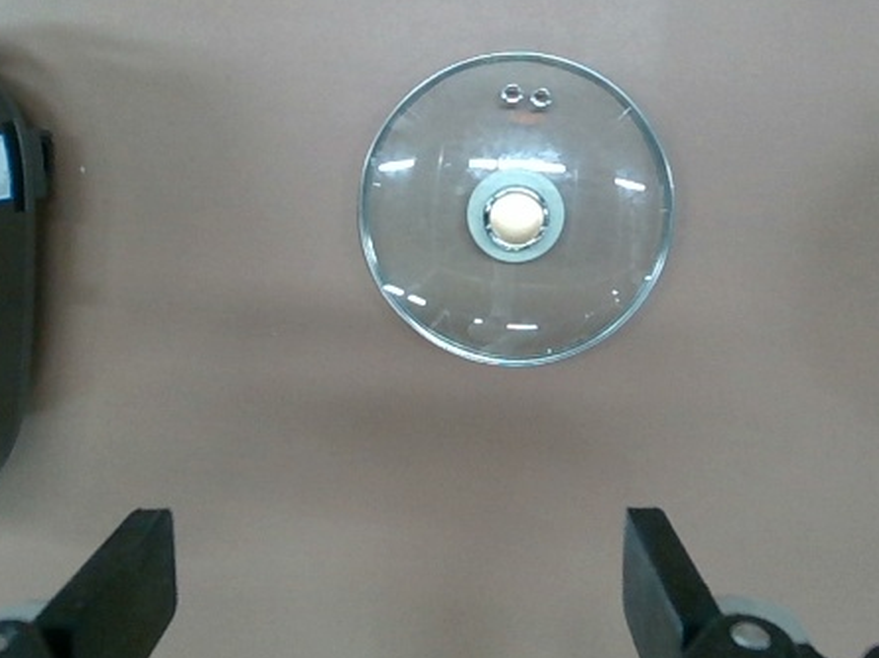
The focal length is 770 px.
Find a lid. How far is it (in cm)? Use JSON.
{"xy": [515, 190], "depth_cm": 53.8}
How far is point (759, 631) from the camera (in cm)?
10.3
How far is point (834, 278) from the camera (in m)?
0.58
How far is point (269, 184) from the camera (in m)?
0.59
